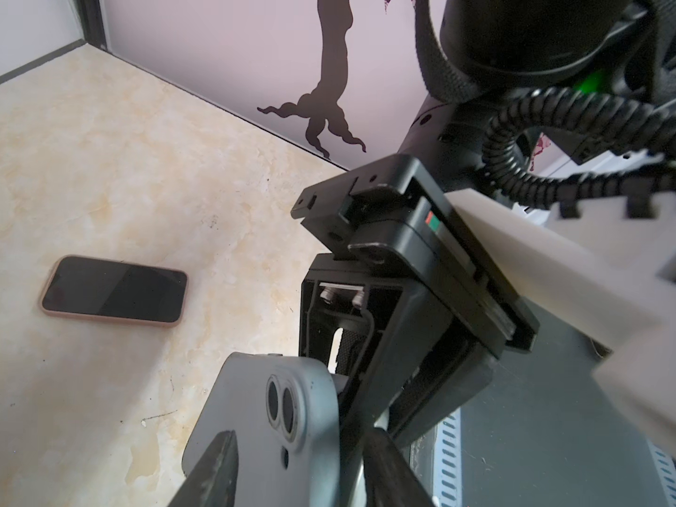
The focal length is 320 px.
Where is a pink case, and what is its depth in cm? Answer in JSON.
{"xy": [113, 290], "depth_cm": 37.9}
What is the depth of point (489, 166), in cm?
11.6
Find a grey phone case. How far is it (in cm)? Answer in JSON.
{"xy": [296, 492], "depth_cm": 9.6}
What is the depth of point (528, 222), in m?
0.088
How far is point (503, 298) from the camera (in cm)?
11.8
